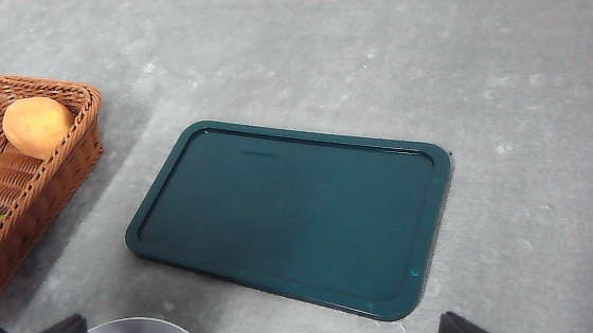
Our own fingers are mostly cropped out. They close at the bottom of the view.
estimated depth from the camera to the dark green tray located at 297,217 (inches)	16
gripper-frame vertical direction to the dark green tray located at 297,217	down
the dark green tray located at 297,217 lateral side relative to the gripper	right
